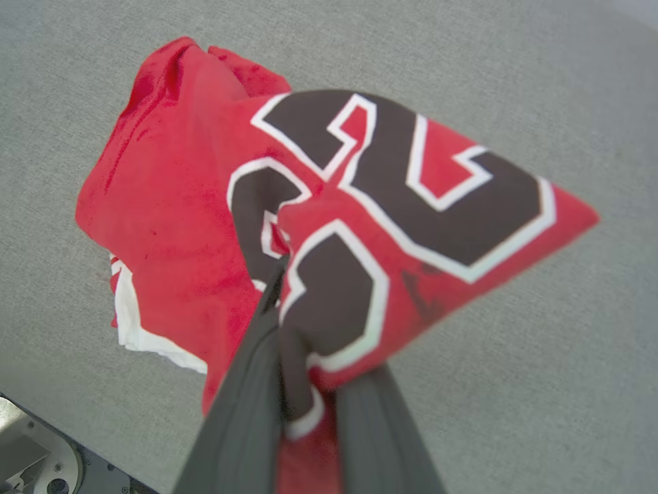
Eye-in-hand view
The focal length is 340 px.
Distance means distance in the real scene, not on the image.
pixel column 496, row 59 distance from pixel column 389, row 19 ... 86 mm
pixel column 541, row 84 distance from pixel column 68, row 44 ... 352 mm
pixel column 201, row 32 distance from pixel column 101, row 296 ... 198 mm
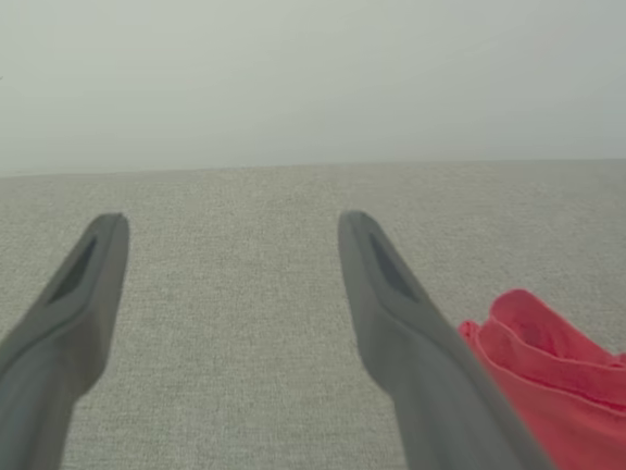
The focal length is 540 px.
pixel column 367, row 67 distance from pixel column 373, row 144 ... 103 mm
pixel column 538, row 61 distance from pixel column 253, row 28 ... 356 mm
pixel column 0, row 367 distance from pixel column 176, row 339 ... 231 mm
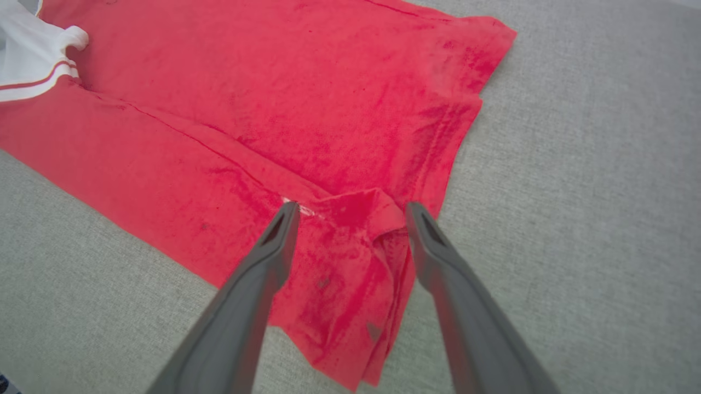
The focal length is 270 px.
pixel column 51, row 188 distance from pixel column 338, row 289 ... 221 mm
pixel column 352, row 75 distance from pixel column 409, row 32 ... 57 mm
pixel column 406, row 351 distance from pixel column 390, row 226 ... 63 mm
